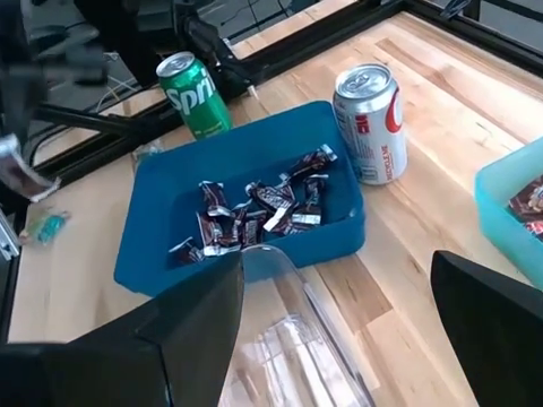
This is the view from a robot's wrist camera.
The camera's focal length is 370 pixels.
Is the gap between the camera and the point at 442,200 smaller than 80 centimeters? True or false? true
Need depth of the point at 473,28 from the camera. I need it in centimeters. 51.5 centimeters
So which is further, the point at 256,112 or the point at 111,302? the point at 256,112
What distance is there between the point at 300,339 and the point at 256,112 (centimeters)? 37.2 centimeters
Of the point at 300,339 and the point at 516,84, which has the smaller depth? the point at 300,339
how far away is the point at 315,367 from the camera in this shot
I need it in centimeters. 31.5 centimeters
